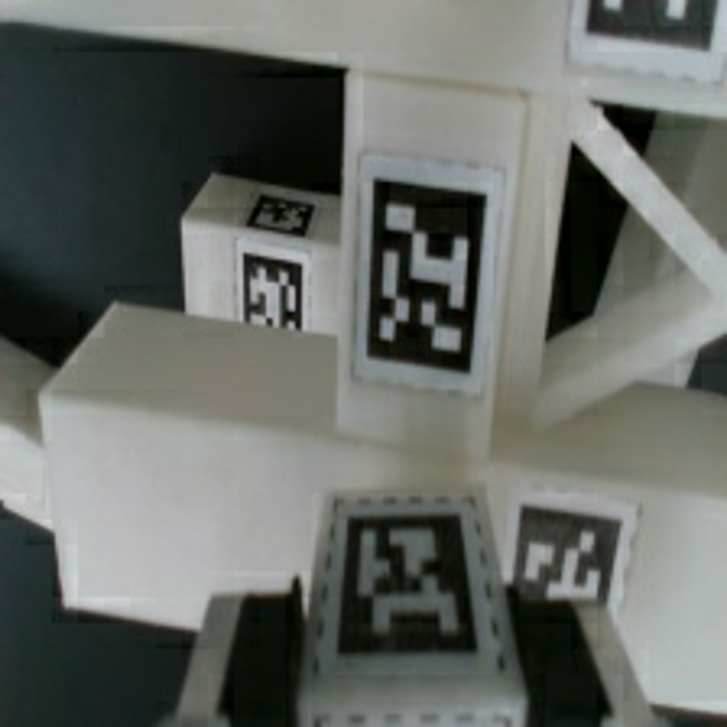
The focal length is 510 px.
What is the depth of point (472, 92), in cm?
8.3
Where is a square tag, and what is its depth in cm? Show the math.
Location: (426, 232)
Endpoints: (357, 270), (493, 280)
Size in pixels = √((493 - 357)² + (280 - 270)²) = 136 px
Actual size ≈ 2.4 cm
Depth = focal length × actual size / size in pixels = 510 × 2.4 / 136 = 9.0 cm
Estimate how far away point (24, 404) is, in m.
0.19
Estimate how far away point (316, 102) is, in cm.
18.6
